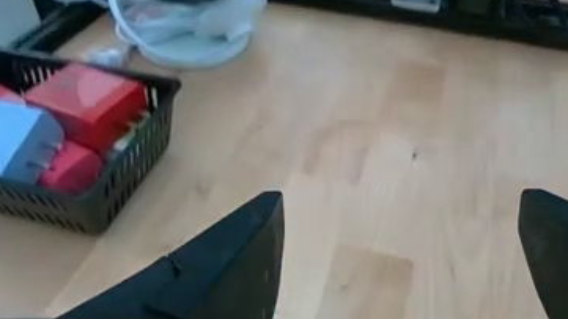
- Should a planner that only sees the right half of the picture be able to grasp the red block near (x=93, y=99)? Return JSON.
- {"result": "no"}
- In a left-to-right scan of the image, is the red block near (x=93, y=99) met after or before the midpoint? Return JSON.
- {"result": "before"}
